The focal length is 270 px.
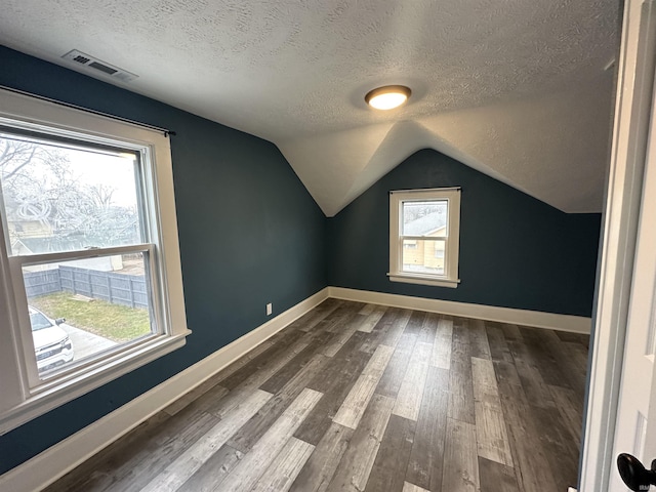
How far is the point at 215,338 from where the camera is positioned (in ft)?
7.99

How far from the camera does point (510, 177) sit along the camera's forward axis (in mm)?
2678

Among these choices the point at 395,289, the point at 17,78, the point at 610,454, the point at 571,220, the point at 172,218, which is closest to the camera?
the point at 610,454

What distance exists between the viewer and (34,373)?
4.64 ft

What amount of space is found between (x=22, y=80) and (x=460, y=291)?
4238mm

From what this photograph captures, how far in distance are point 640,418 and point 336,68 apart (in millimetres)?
1898

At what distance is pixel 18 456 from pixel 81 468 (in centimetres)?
31

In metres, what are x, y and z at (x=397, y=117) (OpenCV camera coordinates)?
(0.63, -1.16, 2.40)

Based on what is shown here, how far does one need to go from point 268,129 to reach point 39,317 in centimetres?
215

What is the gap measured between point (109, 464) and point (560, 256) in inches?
172

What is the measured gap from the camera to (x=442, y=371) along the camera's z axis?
92.7 inches

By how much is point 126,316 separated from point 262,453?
1.30 m

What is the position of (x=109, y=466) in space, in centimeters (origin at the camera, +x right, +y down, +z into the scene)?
(-126, 127, 153)

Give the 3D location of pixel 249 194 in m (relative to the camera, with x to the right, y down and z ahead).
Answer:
(-0.81, -0.54, 2.75)

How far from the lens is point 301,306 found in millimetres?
3736

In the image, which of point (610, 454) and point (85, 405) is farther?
point (85, 405)

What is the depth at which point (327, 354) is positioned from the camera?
2.68 meters

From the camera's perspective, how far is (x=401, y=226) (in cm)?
385

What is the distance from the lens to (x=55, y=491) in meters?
1.39

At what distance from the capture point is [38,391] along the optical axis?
1.41m

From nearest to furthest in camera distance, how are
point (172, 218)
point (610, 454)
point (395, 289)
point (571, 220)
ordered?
1. point (610, 454)
2. point (172, 218)
3. point (571, 220)
4. point (395, 289)

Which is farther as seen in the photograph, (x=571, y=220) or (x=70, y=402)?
(x=571, y=220)
